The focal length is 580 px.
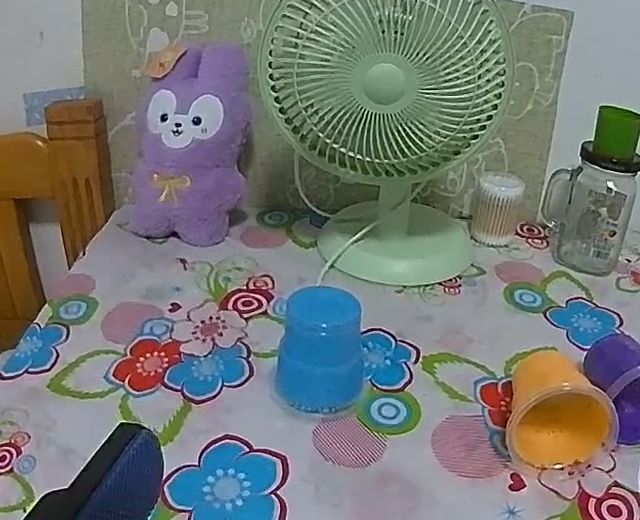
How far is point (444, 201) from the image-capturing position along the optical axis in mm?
733

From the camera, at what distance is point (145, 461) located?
106 millimetres

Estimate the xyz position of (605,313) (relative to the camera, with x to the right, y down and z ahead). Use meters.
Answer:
(0.293, 0.056, 0.543)

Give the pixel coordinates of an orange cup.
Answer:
(556,411)

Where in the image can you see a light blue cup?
[319,350]

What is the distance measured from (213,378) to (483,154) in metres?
0.446

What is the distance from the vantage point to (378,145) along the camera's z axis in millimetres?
486

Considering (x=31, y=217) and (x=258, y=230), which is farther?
(x=31, y=217)

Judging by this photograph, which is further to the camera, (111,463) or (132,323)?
(132,323)

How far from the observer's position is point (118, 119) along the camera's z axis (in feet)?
2.279

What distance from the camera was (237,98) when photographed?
0.623m

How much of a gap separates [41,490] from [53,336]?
0.589 ft

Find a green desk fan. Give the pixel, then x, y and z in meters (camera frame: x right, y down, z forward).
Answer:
(387,105), at (0.054, -0.126, 0.460)

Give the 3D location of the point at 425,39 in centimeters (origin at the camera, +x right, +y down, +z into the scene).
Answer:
(8.2, -18.0, 44.0)

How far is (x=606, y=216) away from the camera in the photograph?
0.580m

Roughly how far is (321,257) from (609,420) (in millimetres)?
365

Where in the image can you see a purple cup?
(636, 387)

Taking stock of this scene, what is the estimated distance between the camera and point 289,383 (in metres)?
0.413

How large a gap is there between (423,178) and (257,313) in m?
0.199

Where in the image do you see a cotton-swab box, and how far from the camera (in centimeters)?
[500,209], 64.9 centimeters

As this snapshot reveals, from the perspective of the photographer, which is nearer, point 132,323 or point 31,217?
point 132,323

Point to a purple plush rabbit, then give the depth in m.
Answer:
(195, 143), 0.609 m

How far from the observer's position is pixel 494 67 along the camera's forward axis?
0.451m
